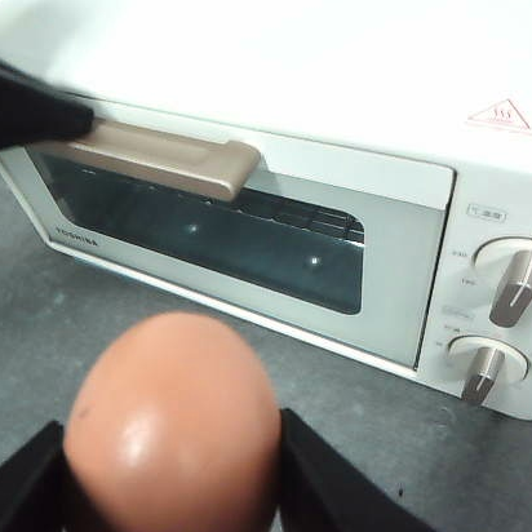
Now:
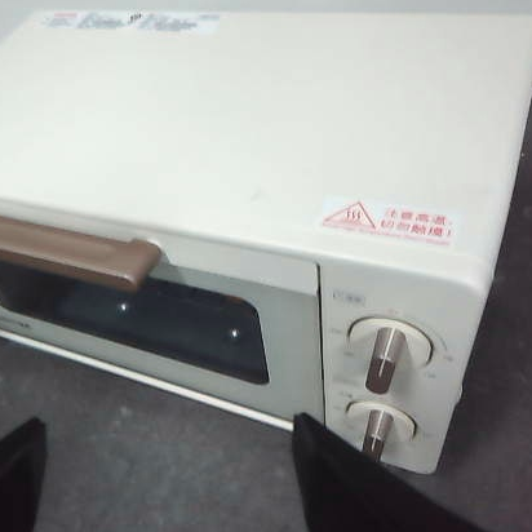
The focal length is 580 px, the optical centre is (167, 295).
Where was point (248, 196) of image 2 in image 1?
[370, 91]
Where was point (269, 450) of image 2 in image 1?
[346, 385]
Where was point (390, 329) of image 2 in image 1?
[531, 252]
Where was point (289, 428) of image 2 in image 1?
[372, 363]
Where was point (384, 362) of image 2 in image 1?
[522, 289]
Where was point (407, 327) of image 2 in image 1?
out of view
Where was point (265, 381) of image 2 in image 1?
[355, 310]
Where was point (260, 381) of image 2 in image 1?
[348, 310]
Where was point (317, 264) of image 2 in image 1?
[454, 170]
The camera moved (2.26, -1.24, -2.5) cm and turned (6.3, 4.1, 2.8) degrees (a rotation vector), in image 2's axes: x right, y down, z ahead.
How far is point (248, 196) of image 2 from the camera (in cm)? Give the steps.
Same point in image 1: (370, 91)
Lens distortion: small
With the camera's turn undone = (370, 91) rotated by (-6.3, -4.1, -2.8) degrees = (311, 156)
Disparity in x = 311 - 248 = 63 px
Pixels from centre = 311 - 167 = 144 px
Depth = (focal length * move right - pixels from centre * move ahead) / disparity = (580 * 2.26 - 144 * (-2.5)) / 63 = (1310.8 - (-360)) / 63 = 1670.8 / 63 = 26.5 cm
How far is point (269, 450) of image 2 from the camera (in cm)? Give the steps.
Same point in image 1: (346, 385)
Lens distortion: small
With the camera's turn undone = (346, 385) rotated by (-6.3, -4.1, -2.8) degrees = (311, 441)
Disparity in x = 311 - 269 = 42 px
Pixels from centre = 311 - 167 = 144 px
Depth = (focal length * move right - pixels from centre * move ahead) / disparity = (580 * 2.26 - 144 * (-2.5)) / 42 = (1310.8 - (-360)) / 42 = 1670.8 / 42 = 39.8 cm
